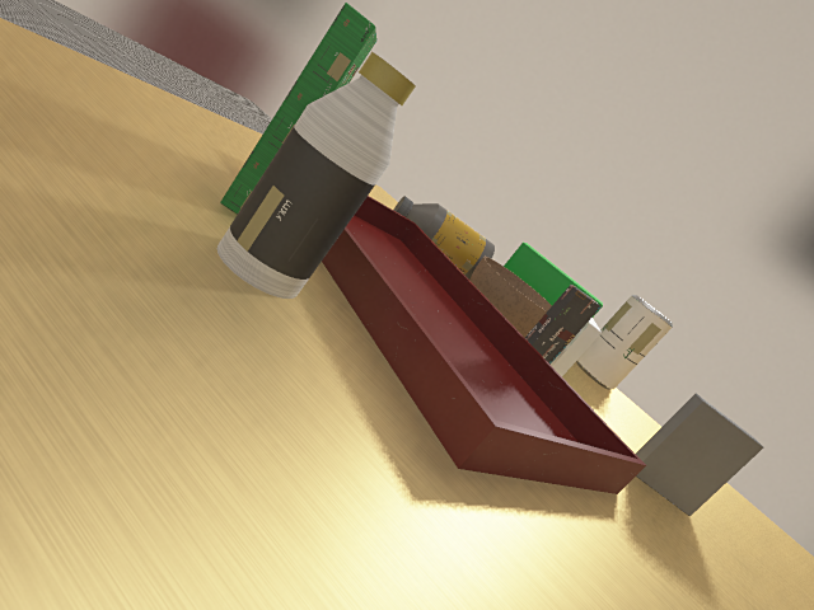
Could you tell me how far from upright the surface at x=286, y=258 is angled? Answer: ~0 degrees
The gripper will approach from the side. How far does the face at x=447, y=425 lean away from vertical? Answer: ~0 degrees
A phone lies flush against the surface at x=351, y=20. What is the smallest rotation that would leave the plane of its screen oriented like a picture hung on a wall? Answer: ~0 degrees
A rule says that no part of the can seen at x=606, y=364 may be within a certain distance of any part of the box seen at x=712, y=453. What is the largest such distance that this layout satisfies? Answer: ~25 cm
